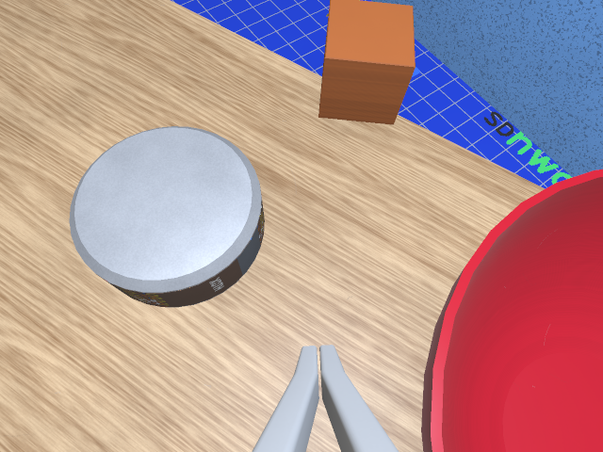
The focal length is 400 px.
Question: What's the distance from the claw tips to the block at (366, 60)?
Answer: About 14.9 centimeters.

Question: Compute the displacement from the fingertips to the can at (169, 216) in the end-effector frame.
Answer: Left: 6.4 centimeters; up: 4.2 centimeters; forward: 4.9 centimeters.

Question: How much does the wrist need to advance for the fingertips to be even with the point at (38, 388)?
Answer: About 4.0 centimeters.

Question: side-to-side offset of the point at (38, 388) from fingertips
Answer: Left: 12.2 centimeters.

